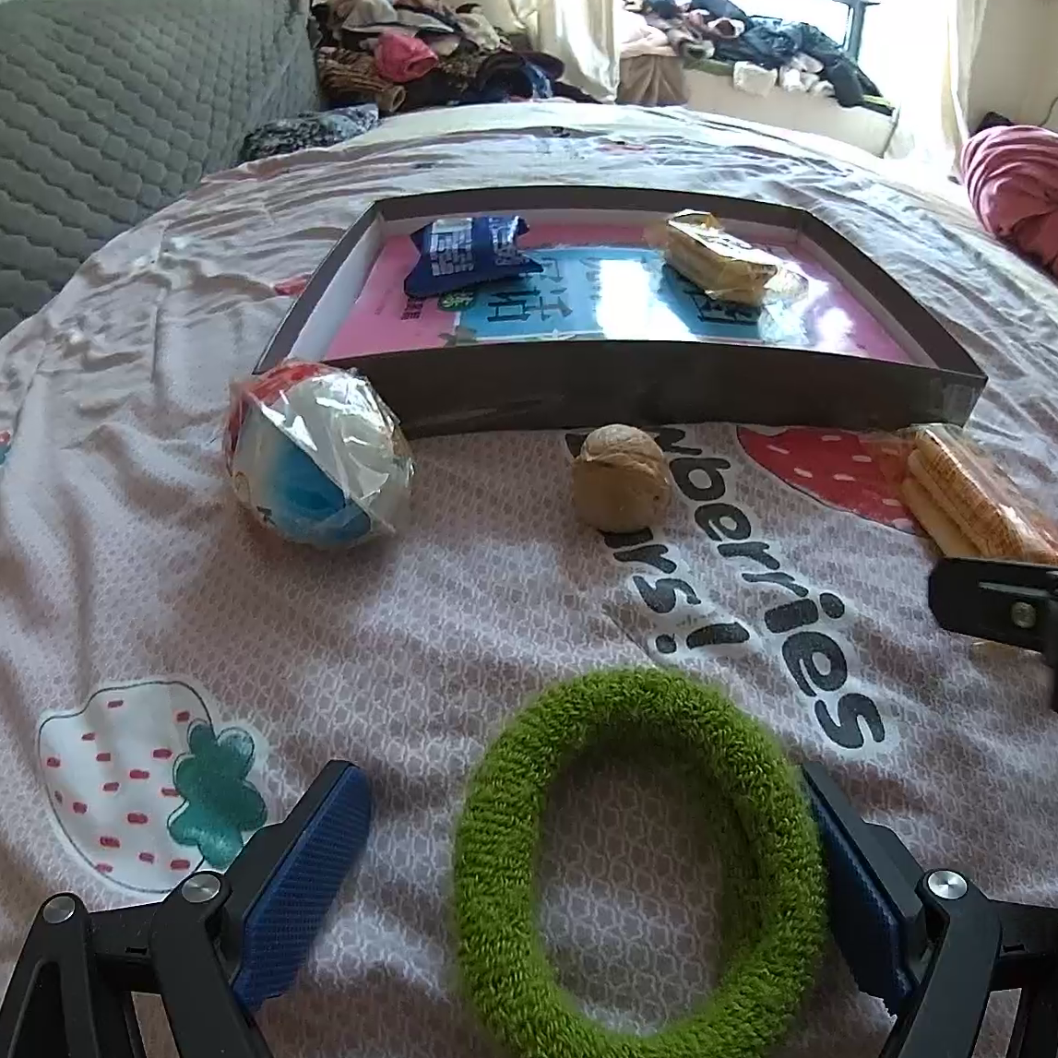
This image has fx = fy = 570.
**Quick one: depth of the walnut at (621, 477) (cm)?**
~15.7 centimetres

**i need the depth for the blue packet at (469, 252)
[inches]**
~9.6 inches

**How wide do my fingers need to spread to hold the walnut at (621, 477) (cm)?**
~2.9 centimetres

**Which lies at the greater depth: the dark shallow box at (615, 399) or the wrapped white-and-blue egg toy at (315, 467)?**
the dark shallow box

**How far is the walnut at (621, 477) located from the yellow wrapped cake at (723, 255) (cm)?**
~17.2 centimetres

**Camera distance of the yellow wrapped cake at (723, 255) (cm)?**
~23.8 centimetres

